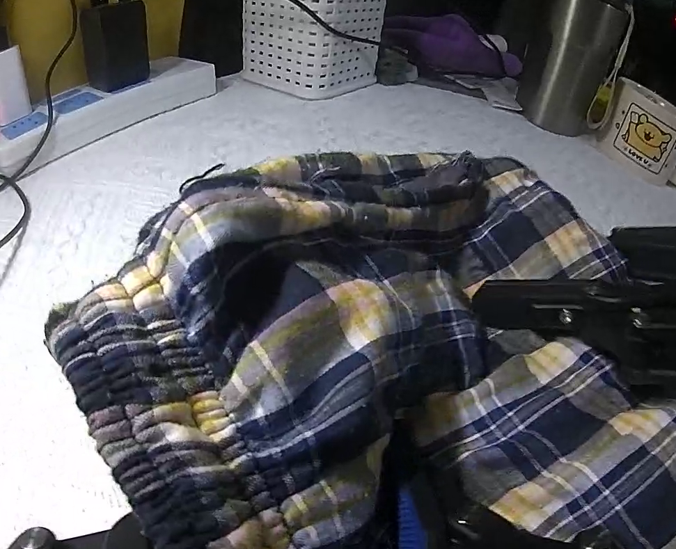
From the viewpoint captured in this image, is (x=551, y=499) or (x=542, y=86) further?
(x=542, y=86)

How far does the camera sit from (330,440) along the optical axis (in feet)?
0.26

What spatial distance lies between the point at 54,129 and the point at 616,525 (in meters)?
0.34

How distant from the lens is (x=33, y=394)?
0.12m

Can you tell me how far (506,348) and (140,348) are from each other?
0.388 ft

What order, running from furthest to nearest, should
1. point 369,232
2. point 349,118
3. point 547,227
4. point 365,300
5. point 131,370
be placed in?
point 349,118
point 547,227
point 369,232
point 365,300
point 131,370

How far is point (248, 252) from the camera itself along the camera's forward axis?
0.287ft

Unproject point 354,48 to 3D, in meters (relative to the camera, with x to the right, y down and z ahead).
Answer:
(0.015, -0.192, 0.328)

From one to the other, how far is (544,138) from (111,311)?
39.4cm

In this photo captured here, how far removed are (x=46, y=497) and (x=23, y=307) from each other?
88 millimetres

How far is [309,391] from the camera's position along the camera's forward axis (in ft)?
0.27

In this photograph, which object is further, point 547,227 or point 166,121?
point 166,121

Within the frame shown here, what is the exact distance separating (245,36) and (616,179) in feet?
1.16

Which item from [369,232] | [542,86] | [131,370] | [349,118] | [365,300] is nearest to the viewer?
[131,370]

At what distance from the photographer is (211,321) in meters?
0.08

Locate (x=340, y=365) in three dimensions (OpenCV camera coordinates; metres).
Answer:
(0.000, 0.019, 0.088)

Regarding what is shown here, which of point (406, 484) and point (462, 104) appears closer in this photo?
point (406, 484)

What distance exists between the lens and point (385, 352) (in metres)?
0.10

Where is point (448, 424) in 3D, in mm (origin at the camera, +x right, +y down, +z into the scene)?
(33, 44, 119)

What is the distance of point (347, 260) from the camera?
0.359ft

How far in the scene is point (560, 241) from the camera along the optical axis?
162mm

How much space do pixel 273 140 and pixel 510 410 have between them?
0.733 feet

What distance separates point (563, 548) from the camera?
0.06 meters
